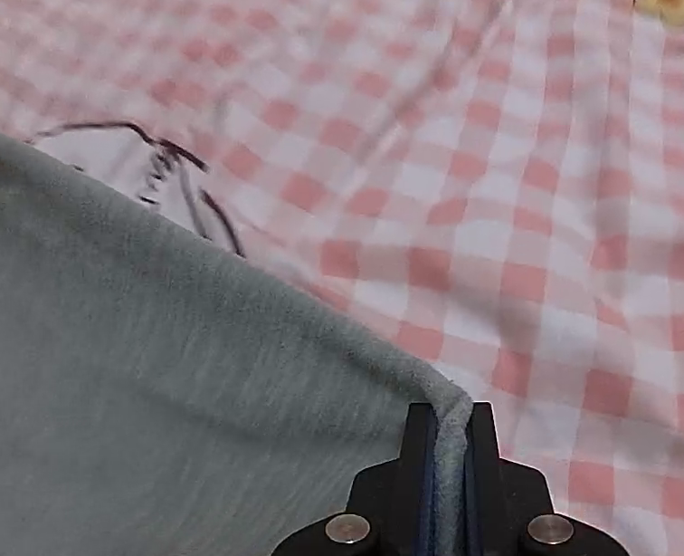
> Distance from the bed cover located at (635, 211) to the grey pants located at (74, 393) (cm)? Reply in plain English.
Going straight from the grey pants located at (74, 393) to the bed cover located at (635, 211) covers 23.1 cm.
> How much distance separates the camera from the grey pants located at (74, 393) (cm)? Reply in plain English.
Looking through the camera, the grey pants located at (74, 393) is about 17.0 cm away.
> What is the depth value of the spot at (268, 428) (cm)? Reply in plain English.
The estimated depth of the spot at (268, 428) from the camera is 14.7 cm.
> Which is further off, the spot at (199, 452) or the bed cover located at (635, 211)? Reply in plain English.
As for the spot at (199, 452) and the bed cover located at (635, 211), the farther away is the bed cover located at (635, 211).
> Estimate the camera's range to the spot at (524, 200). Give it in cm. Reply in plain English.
The spot at (524, 200) sits 23.1 cm from the camera.
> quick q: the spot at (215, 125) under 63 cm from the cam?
Yes
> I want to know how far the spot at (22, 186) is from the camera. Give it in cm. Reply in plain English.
From the lens, the spot at (22, 186) is about 19.3 cm away.
